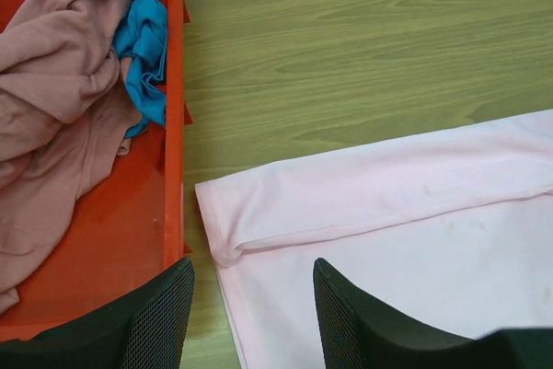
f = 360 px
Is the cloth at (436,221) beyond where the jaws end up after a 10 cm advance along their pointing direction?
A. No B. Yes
B

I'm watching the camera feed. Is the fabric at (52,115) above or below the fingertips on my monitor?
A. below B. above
B

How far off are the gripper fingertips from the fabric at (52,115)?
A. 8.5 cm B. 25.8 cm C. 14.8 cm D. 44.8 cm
B

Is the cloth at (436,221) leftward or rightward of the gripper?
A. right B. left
A

